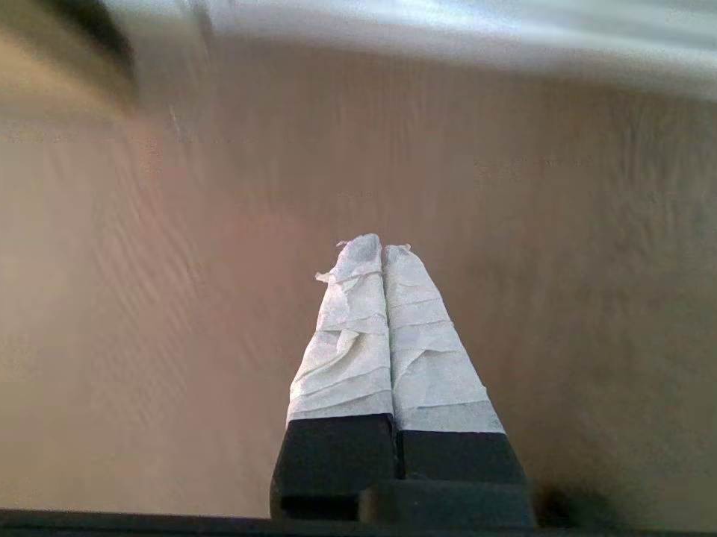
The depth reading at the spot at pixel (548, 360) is 64.3 cm.
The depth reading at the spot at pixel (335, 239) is 60.6 cm.
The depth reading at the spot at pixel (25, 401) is 59.0 cm.
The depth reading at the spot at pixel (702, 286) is 65.3 cm.
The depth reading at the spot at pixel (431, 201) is 61.4 cm.
